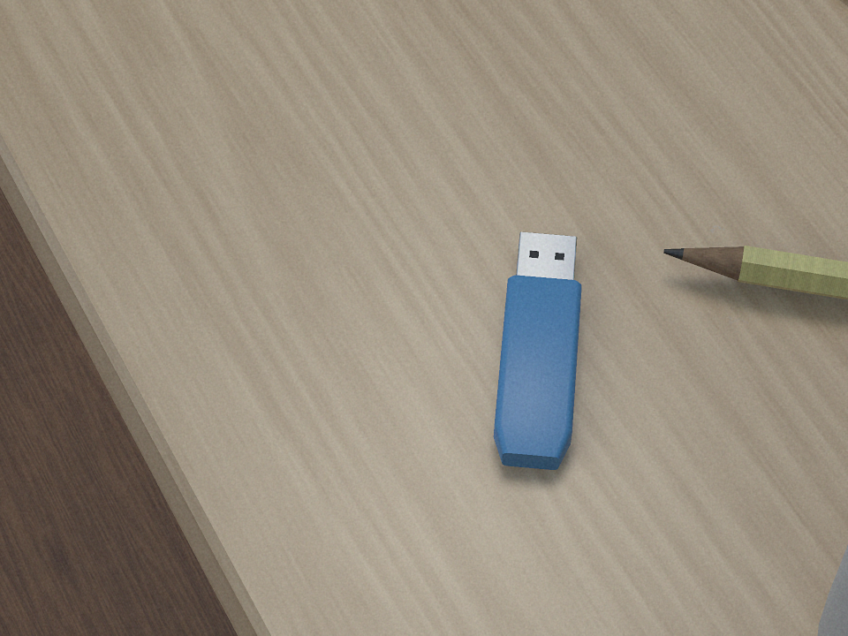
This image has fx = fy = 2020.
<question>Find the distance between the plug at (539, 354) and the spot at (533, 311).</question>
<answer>1.0 cm</answer>
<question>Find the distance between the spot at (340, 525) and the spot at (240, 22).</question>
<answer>13.1 cm</answer>
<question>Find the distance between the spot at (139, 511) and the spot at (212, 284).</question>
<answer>71.7 cm</answer>
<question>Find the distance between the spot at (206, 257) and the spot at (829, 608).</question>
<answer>14.8 cm</answer>
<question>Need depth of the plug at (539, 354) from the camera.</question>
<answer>40.3 cm</answer>
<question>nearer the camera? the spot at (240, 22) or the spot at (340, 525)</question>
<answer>the spot at (340, 525)</answer>
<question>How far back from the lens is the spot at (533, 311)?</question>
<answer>40.9 cm</answer>
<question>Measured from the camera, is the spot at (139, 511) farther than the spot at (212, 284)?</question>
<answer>yes</answer>
